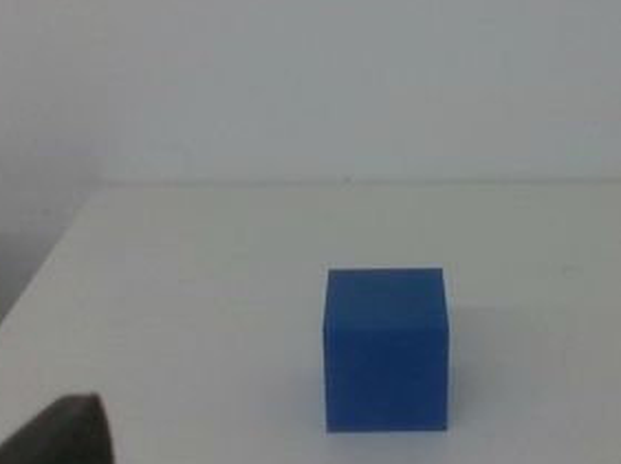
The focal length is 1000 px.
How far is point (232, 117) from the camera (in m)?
0.639
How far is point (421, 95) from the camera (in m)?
0.631
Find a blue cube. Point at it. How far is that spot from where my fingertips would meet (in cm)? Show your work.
Where the fingertips would meet: at (422, 458), depth: about 11.9 cm
Blue cube: at (386, 308), depth: about 41.4 cm
Forward = object depth - fingertip depth = 41.4 - 11.9 = 29.5 cm
Right of the fingertips: about -0.5 cm
Down from the fingertips: about 1.5 cm
Distance = sqrt(forward^2 + right^2 + down^2) = sqrt(29.5^2 + (-0.5)^2 + 1.5^2) = 29.5 cm
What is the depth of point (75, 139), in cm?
64.7
